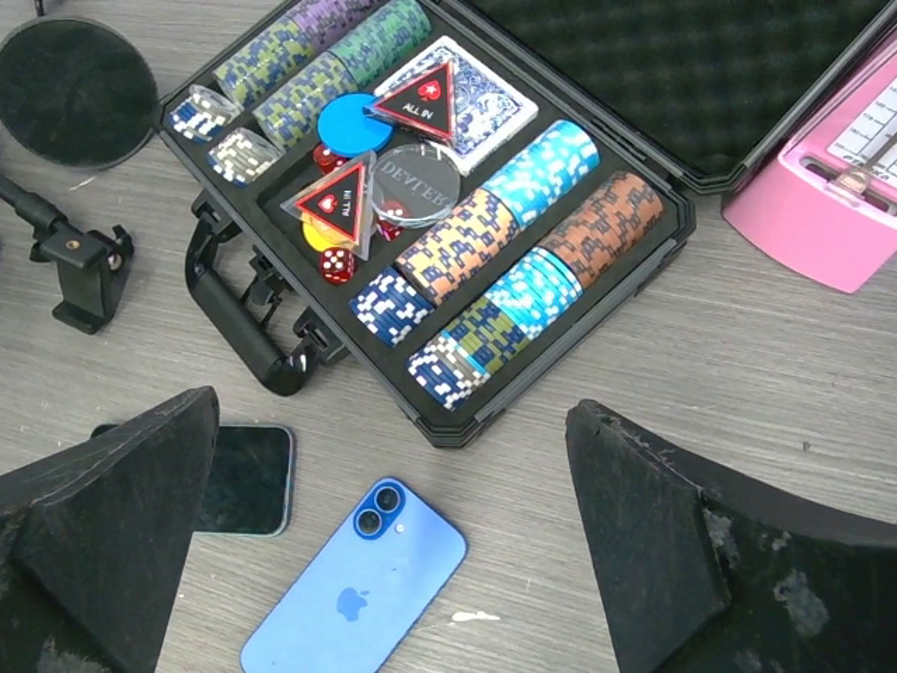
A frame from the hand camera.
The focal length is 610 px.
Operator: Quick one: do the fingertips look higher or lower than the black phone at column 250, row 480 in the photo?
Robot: Higher.
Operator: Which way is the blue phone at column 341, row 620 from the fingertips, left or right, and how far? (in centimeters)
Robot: Left by 3.2 cm.
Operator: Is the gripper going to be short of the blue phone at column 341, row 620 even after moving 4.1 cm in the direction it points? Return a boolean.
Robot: False
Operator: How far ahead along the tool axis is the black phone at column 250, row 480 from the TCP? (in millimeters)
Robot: Approximately 98 mm.
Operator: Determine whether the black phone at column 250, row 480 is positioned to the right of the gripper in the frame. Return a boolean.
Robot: False
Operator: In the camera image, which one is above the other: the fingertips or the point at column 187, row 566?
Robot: The fingertips.
